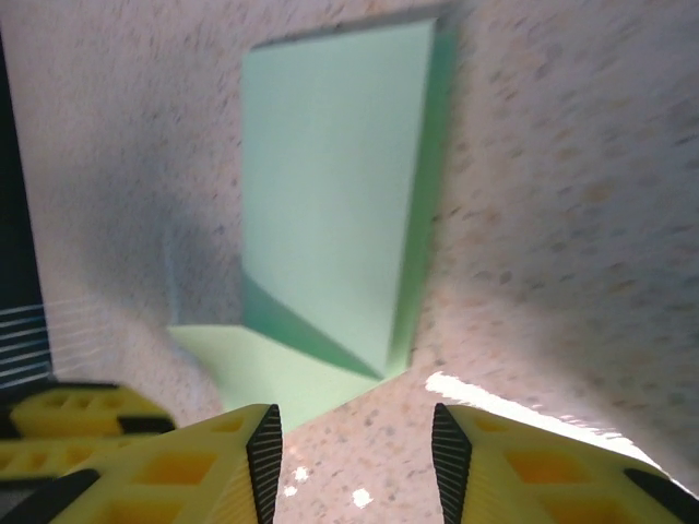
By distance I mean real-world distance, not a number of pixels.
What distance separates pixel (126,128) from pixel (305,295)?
About 19.9 cm apart.
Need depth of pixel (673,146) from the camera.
Depth: 8.0 cm.
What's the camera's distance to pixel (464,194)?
Close to 11.3 cm.
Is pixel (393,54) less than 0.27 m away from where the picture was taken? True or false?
True
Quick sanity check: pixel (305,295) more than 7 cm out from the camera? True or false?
True
